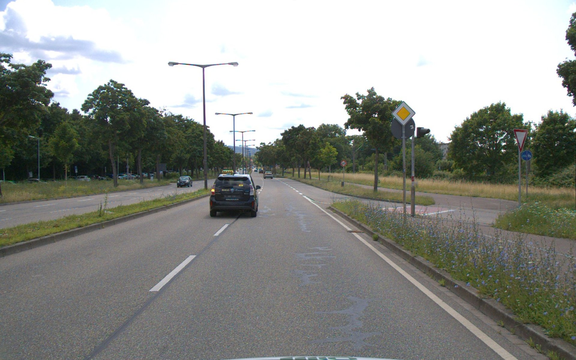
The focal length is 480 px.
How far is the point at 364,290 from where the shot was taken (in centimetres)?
666

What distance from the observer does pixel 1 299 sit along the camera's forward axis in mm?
6020

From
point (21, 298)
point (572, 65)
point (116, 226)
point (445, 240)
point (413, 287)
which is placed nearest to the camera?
point (21, 298)

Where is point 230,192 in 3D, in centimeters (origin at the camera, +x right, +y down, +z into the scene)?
(-214, 51, 1678)

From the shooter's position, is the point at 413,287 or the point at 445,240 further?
the point at 445,240

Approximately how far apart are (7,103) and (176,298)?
31.5m

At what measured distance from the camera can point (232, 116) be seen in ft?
239

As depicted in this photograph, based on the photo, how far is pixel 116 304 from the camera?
19.2ft

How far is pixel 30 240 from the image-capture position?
399 inches

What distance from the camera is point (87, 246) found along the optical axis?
1058 cm

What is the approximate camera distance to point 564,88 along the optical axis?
869 inches

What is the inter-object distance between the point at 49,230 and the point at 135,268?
15.3 ft

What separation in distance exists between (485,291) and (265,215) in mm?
13917

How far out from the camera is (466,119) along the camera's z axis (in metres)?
70.9

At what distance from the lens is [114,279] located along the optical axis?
287 inches

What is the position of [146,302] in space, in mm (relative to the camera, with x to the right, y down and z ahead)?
(-1791, 1465, 5934)

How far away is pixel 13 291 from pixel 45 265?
1.88 meters

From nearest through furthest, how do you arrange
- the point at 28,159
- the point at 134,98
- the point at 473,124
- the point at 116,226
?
the point at 116,226 < the point at 134,98 < the point at 473,124 < the point at 28,159

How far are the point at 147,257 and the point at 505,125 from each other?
6482cm

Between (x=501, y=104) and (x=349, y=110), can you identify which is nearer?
(x=349, y=110)

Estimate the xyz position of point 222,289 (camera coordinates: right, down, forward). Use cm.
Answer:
(-98, 149, 678)

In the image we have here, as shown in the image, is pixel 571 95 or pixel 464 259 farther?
pixel 571 95

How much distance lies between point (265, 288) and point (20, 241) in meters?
5.99
